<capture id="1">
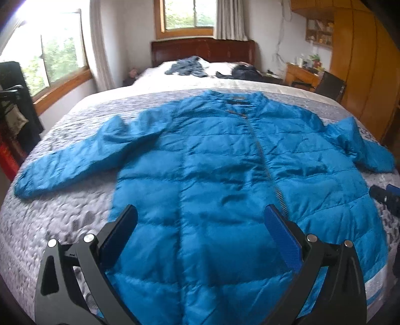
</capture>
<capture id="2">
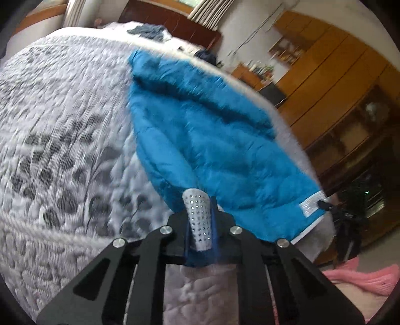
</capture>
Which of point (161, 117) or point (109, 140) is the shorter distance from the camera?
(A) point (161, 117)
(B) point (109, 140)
(B) point (109, 140)
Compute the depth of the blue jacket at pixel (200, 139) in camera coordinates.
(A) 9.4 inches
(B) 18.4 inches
(A) 9.4 inches
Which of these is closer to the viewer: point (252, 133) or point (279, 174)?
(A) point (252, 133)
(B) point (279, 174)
(B) point (279, 174)
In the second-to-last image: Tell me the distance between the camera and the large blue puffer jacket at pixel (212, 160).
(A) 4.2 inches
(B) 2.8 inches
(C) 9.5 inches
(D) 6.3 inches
(C) 9.5 inches
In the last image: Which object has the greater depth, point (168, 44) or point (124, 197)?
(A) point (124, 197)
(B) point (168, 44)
(B) point (168, 44)
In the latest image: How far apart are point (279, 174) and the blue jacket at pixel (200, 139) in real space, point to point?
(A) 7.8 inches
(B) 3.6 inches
(A) 7.8 inches
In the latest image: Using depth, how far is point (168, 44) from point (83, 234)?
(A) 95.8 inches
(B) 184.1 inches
(A) 95.8 inches
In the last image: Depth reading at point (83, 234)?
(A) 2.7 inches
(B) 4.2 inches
(B) 4.2 inches
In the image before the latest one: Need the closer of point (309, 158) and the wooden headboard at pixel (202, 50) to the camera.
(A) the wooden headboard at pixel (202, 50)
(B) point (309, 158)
(B) point (309, 158)
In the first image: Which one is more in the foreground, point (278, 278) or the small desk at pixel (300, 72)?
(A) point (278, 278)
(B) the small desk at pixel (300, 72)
(A) point (278, 278)
